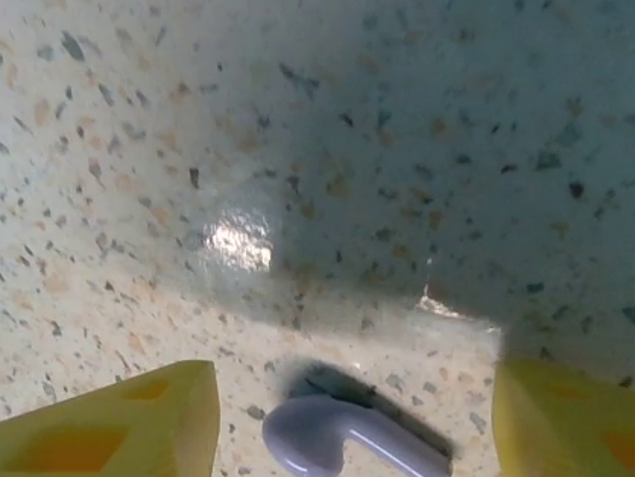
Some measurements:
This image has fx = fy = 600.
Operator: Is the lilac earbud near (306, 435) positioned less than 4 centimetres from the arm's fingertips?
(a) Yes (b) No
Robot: a
